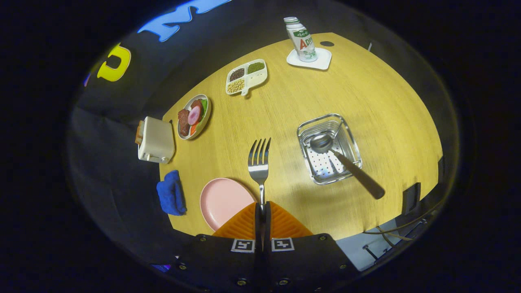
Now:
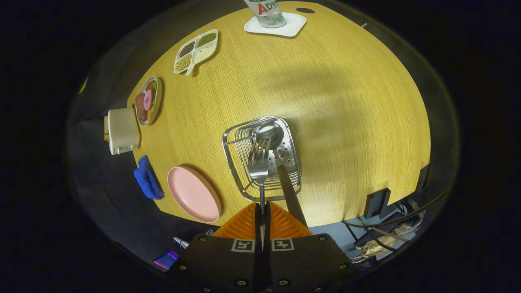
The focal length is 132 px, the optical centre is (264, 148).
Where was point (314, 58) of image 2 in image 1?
[344, 87]
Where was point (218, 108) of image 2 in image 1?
[273, 125]
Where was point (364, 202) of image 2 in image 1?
[401, 199]
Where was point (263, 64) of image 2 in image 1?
[309, 92]
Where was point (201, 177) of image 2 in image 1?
[246, 189]
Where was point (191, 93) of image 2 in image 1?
[243, 113]
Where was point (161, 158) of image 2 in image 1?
[196, 172]
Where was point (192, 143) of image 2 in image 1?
[241, 157]
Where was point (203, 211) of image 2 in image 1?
hidden
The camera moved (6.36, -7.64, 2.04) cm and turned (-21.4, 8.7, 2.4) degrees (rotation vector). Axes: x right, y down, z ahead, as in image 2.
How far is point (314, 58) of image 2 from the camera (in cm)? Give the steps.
Same point in image 1: (344, 87)
Lens distortion: too large to triangulate
Depth by eye ≈ 16.8 cm
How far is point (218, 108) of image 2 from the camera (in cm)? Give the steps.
Same point in image 1: (273, 125)
Lens distortion: too large to triangulate
Depth by eye ≈ 23.9 cm
